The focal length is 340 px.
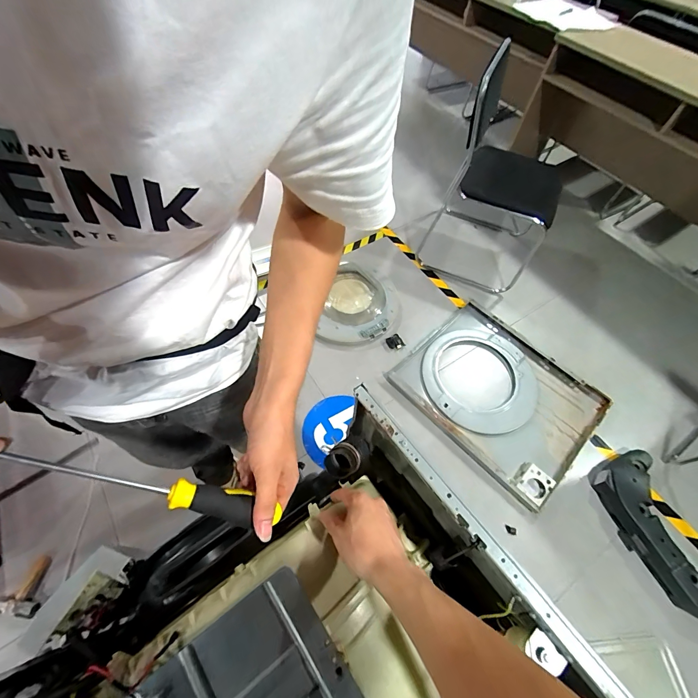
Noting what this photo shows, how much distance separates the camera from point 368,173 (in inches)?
9.56

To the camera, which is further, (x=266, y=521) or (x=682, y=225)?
(x=682, y=225)

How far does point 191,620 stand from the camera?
385 mm

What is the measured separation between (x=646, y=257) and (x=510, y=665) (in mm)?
1475

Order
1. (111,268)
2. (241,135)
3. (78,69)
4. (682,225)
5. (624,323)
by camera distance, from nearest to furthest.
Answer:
(78,69), (241,135), (111,268), (682,225), (624,323)

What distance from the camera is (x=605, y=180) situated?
4.165ft

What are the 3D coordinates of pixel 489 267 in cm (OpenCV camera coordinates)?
(60.1, -34.9, 144.1)

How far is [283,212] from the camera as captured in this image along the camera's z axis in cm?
36.9

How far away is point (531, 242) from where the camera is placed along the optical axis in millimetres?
1351

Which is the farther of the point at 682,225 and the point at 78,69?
the point at 682,225

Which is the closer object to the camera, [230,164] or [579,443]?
[230,164]

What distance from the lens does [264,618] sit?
1.246 feet

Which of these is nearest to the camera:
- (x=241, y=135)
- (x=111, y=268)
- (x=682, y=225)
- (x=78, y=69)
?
(x=78, y=69)

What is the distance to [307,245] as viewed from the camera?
35.9 centimetres

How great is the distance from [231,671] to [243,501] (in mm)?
203

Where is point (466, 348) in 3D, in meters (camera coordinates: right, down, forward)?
(0.472, -0.003, 1.361)

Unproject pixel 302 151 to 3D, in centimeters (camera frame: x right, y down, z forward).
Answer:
(-3.0, -12.9, 22.0)

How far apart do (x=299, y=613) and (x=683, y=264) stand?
1.46 meters

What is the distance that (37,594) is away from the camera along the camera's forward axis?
955 mm

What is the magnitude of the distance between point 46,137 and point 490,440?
1225 mm

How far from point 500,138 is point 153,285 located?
1780mm

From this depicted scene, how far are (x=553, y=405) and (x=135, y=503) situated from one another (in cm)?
144.8

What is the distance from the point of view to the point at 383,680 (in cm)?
38.5
